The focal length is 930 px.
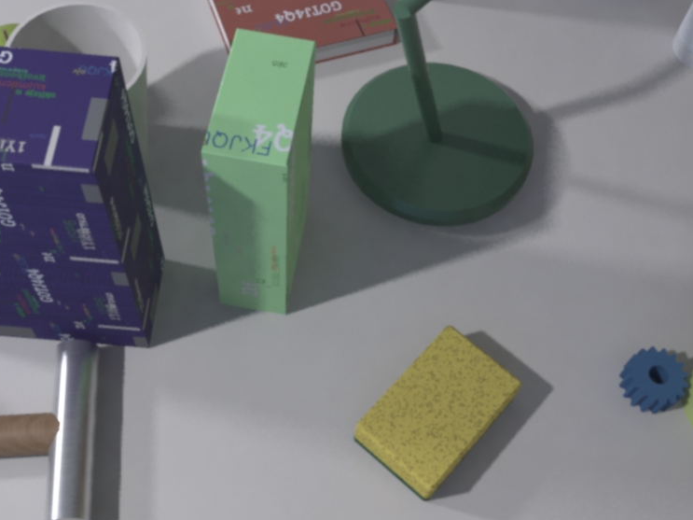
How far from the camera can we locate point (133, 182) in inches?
20.36

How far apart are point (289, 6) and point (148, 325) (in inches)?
11.30

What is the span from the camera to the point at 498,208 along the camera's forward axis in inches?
26.22

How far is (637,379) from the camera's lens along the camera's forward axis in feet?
1.967

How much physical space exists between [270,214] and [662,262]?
308 mm

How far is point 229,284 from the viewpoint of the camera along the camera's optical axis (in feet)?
1.965

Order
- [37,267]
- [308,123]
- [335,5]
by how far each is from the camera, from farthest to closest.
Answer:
[335,5], [308,123], [37,267]

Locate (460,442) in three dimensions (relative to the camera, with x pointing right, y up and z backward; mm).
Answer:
(69, -110, -563)

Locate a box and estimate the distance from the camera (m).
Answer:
[260, 167], 0.475 m

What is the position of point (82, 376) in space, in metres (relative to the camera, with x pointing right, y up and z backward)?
(-0.162, -0.071, -0.571)

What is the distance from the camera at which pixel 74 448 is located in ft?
1.801

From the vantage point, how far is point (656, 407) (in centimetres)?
60.2

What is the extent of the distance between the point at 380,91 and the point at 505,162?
0.109 metres

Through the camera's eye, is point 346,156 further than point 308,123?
Yes

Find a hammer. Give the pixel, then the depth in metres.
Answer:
[55, 435], 0.554 metres

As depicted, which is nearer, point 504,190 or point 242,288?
point 242,288

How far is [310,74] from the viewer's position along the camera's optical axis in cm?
50.8

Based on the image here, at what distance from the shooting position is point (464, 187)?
66.3 cm

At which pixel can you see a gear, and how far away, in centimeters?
[658,372], 61.2 centimeters

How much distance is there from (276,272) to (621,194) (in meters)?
0.279

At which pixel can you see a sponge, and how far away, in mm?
(436,412), 571 mm
